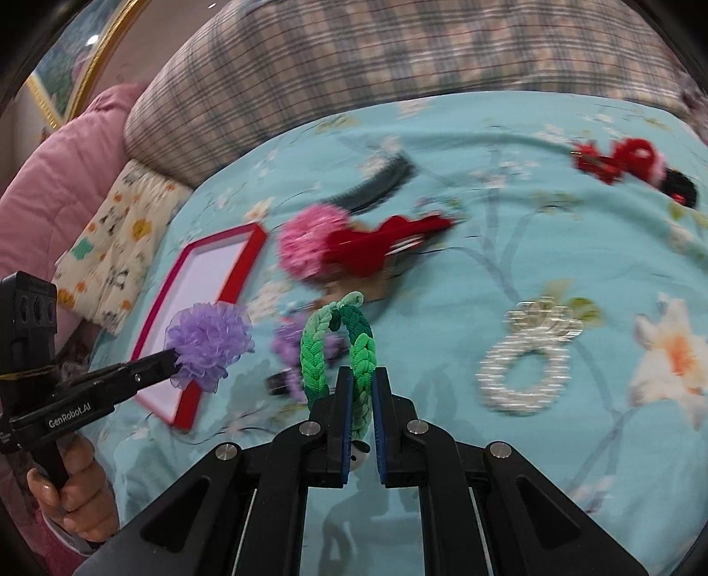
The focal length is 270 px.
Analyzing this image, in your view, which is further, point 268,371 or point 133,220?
point 133,220

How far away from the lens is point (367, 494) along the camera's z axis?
0.465 ft

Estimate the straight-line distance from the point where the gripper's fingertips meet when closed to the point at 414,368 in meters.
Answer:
0.078

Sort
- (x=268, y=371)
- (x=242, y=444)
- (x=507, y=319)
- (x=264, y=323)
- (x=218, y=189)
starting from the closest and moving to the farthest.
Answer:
1. (x=507, y=319)
2. (x=242, y=444)
3. (x=268, y=371)
4. (x=264, y=323)
5. (x=218, y=189)

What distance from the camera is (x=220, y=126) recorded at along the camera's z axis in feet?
1.400

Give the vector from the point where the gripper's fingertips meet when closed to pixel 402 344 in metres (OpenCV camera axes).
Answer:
(0.034, -0.004, 0.082)

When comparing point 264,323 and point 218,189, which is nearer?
point 264,323

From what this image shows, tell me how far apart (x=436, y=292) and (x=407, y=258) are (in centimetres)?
5.2

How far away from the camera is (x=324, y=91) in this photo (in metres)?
0.366

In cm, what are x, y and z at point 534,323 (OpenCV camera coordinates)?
(11.9, 1.4, 15.6)

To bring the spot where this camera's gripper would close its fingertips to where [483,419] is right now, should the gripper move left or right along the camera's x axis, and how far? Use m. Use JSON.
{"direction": "right", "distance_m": 0.073}

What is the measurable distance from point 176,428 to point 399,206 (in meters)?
0.360

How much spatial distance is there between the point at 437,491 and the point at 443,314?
0.164 m

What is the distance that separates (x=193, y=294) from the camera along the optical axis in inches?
13.73

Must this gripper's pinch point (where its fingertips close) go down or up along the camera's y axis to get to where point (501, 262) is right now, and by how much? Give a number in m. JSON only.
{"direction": "up", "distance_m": 0.069}

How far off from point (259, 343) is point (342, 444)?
0.706ft

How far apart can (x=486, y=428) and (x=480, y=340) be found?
64mm

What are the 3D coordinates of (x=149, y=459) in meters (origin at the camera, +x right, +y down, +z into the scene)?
(-0.244, 0.183, 0.209)

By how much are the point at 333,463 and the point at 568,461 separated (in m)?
0.129

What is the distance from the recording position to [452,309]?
20.1 centimetres

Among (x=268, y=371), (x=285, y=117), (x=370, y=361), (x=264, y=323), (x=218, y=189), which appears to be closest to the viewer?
(x=370, y=361)

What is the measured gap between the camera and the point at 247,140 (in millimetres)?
464

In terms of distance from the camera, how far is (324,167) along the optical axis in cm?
36.7

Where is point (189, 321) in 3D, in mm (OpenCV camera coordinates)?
(-112, 12, 156)

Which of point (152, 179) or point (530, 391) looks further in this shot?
point (152, 179)

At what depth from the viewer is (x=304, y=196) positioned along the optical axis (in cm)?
36.2

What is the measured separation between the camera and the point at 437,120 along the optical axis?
307mm
